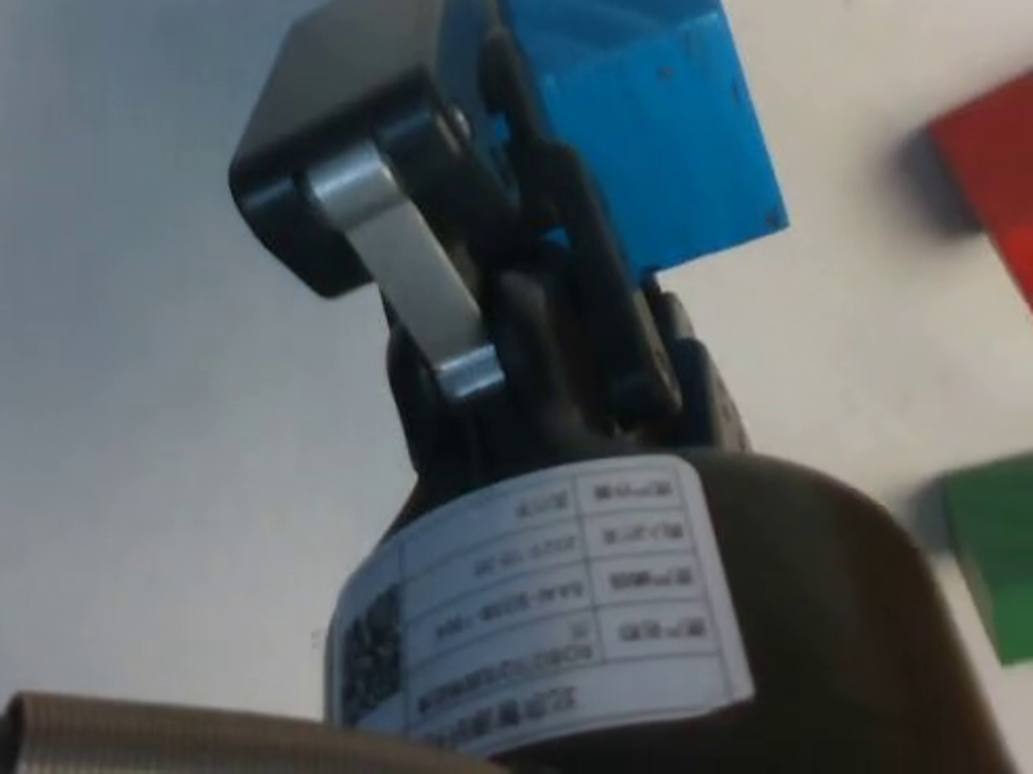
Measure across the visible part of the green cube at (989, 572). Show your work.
True size ~ 5.5 cm
Edges: (989, 465), (989, 632)
Size in the image = 632 - 465 = 167 px
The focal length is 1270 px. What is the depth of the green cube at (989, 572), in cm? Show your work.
Depth = focal length * true size / size in the image = 1270 * 5.5 / 167 = 41.8 cm
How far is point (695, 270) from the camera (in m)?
0.381
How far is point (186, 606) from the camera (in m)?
0.497
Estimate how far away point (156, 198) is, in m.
0.362
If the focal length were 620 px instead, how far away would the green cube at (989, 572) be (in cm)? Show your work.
Depth = focal length * true size / size in the image = 620 * 5.5 / 167 = 20.4 cm
